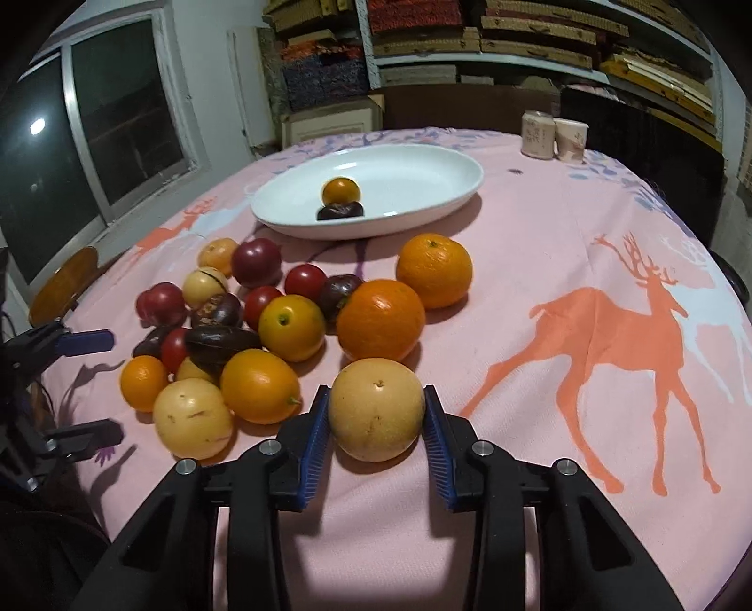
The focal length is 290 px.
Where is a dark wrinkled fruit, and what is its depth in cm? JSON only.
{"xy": [338, 211], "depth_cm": 22.9}
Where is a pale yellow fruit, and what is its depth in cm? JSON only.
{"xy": [377, 403], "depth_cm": 9.9}
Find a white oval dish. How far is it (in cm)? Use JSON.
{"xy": [411, 185], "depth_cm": 31.7}
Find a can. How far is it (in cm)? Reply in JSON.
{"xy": [539, 128], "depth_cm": 36.9}
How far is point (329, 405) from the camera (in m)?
0.108
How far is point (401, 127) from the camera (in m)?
1.222
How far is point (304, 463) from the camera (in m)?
0.074
